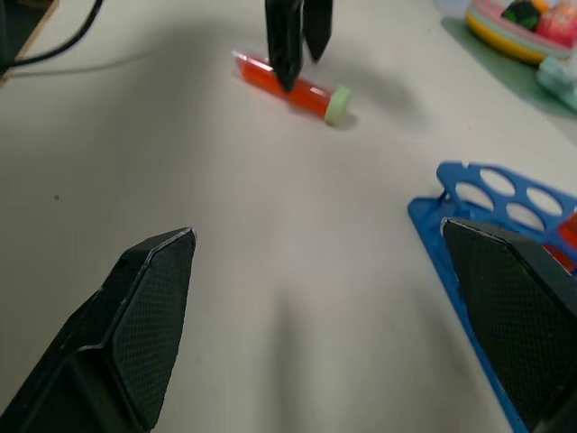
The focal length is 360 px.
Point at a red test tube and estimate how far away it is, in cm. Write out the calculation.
Position in the image: (327, 104)
Edges: (240, 72), (346, 108)
Size in pixels = √((346 - 240)² + (108 - 72)²) = 112 px
Physical size ≈ 10.2 cm
Depth = focal length · physical size / size in pixels = 360 · 10.2 / 112 = 32.8 cm
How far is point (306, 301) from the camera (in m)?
0.20
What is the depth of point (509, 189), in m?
0.26
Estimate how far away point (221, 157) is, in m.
0.26
